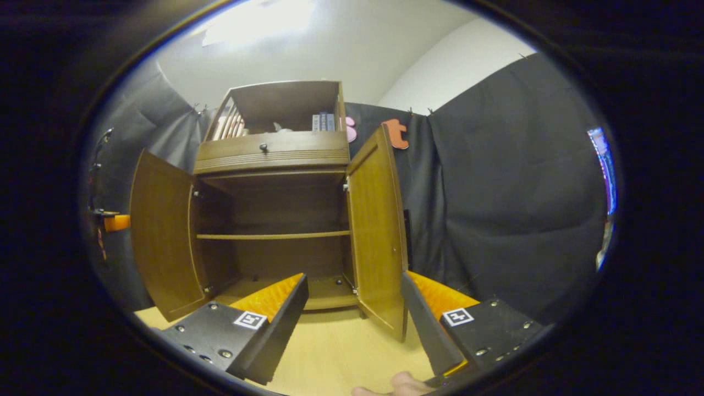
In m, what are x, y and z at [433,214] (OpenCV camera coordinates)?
(0.510, 0.091, 1.047)

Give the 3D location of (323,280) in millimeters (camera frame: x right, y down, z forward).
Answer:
(-144, 430, 769)

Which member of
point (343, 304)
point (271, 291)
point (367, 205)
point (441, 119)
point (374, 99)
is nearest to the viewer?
point (271, 291)

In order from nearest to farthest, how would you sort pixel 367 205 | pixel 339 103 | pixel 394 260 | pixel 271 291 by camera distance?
pixel 271 291 → pixel 394 260 → pixel 367 205 → pixel 339 103

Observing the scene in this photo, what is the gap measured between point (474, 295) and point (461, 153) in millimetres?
1043

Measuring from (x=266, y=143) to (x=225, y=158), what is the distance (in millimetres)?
154

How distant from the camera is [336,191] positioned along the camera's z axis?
0.879m

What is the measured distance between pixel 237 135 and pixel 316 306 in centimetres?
99.5

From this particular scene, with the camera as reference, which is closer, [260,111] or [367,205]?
[367,205]

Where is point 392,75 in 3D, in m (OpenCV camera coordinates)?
(0.594, -2.197, 1.983)

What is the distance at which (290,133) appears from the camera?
52.8 centimetres

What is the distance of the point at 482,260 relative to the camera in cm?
78.3

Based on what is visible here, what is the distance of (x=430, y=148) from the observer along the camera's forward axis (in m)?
1.163

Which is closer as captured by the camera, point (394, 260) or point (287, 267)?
point (394, 260)

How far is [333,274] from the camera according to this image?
86.0 cm

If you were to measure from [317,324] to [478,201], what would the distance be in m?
1.061

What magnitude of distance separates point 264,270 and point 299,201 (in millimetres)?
452

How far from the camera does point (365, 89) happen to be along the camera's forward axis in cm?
233.8

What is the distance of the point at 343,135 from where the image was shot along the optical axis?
22.77 inches

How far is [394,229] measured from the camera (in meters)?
0.287

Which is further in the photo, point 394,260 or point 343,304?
point 343,304

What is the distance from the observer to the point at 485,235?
794 millimetres

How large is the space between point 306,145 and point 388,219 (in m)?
0.396
